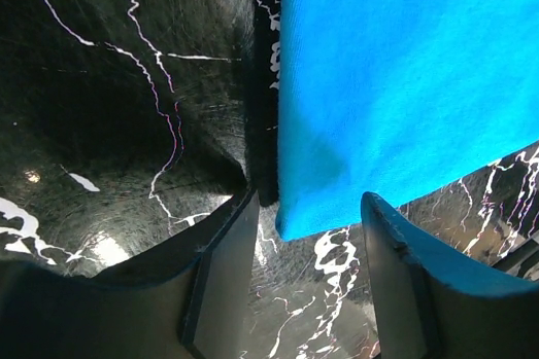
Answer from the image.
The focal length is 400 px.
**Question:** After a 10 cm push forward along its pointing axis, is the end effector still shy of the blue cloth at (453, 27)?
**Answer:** nope

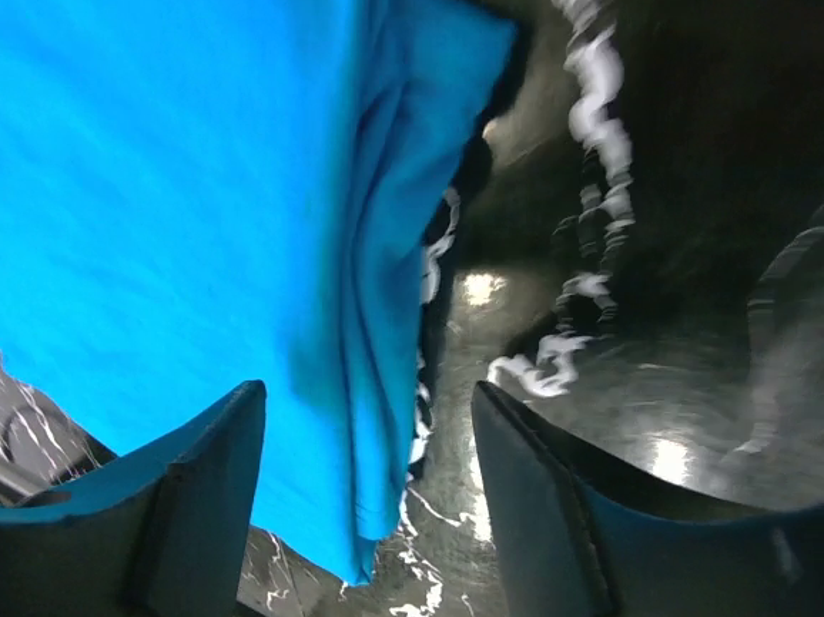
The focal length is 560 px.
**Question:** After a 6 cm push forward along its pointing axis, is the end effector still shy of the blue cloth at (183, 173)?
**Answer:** nope

